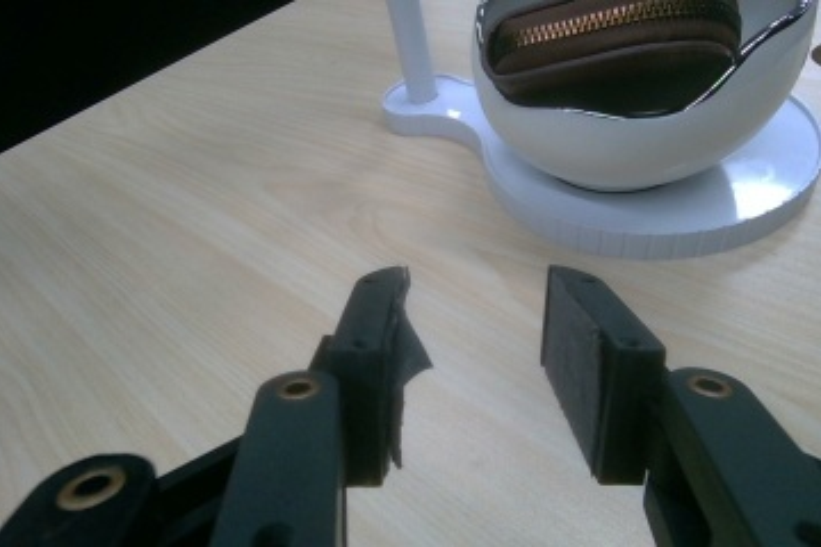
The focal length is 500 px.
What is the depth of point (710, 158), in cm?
19.9
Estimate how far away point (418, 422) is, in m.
0.188
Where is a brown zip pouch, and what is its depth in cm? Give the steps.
Position in the image: (616, 58)
Edge pixels: (482, 58), (735, 58)
Size in pixels = 735 - 482 = 253 px
True size: about 8.7 cm
Depth = focal length * true size / size in pixels = 500 * 8.7 / 253 = 17.2 cm
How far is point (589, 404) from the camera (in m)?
0.082
